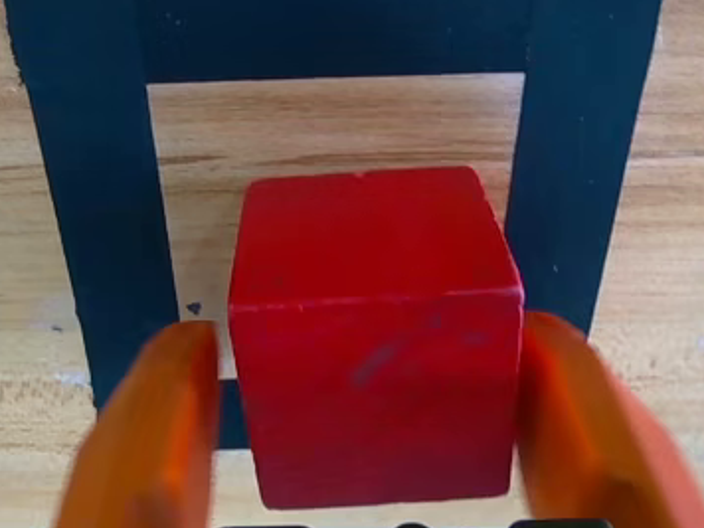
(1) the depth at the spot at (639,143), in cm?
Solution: Around 13.7 centimetres.
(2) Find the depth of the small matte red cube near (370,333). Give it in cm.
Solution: Around 10.5 centimetres.
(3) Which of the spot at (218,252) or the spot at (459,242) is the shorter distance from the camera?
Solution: The spot at (459,242).
